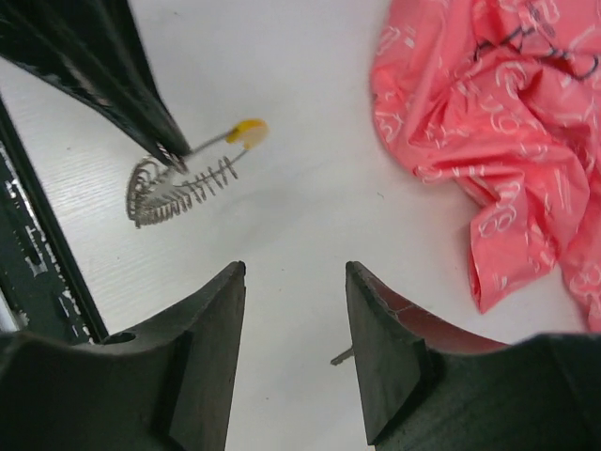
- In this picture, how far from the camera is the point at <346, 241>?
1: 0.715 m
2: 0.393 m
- 2: 0.393 m
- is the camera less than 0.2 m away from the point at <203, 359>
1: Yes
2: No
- 1: Yes
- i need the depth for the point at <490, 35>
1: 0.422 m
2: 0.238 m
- 1: 0.422 m
